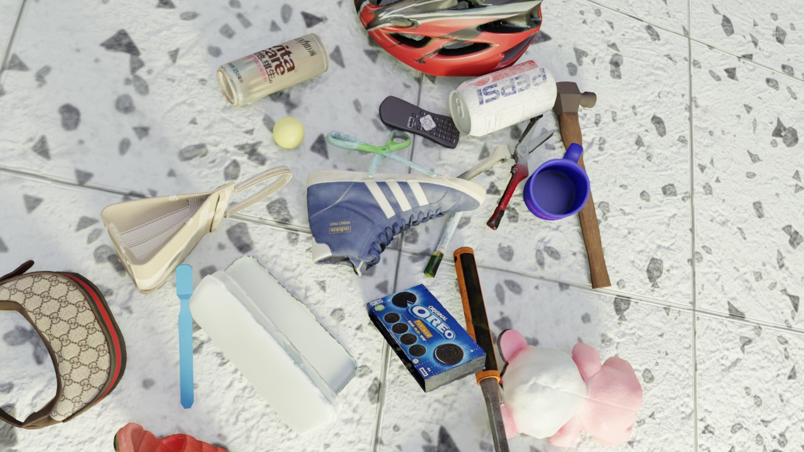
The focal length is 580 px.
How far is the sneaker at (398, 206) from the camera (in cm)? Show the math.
Edges: (306, 191), (485, 199)
True span across the view ≈ 22.4 cm
Span in the image = √((485 - 306)² + (199 - 191)²) = 179 px
Distance from the camera = focal length · true span / span in the image = 580 · 22.4 / 179 = 72.6 cm
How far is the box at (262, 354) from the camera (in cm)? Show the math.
Edges: (205, 276), (334, 419)
True span across the view ≈ 22.4 cm
Span in the image = √((334 - 205)² + (419 - 276)²) = 193 px
Distance from the camera = focal length · true span / span in the image = 580 · 22.4 / 193 = 67.3 cm
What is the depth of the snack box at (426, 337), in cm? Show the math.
Edges: (396, 292), (460, 379)
True span across the view ≈ 12.9 cm
Span in the image = √((460 - 396)² + (379 - 292)²) = 108 px
Distance from the camera = focal length · true span / span in the image = 580 · 12.9 / 108 = 69.3 cm
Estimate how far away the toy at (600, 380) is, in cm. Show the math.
Edges: (501, 404), (641, 403)
True span across the view ≈ 18.5 cm
Span in the image = √((641 - 501)² + (404 - 403)²) = 140 px
Distance from the camera = focal length · true span / span in the image = 580 · 18.5 / 140 = 76.6 cm
